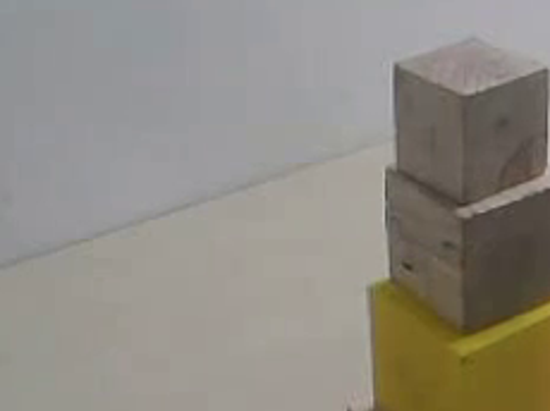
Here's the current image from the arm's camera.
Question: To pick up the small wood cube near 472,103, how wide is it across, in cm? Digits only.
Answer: 5.2

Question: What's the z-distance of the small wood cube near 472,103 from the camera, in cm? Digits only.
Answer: 38.4

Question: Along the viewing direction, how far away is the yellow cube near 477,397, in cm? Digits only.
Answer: 42.8

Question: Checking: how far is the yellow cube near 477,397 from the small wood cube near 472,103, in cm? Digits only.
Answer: 10.8

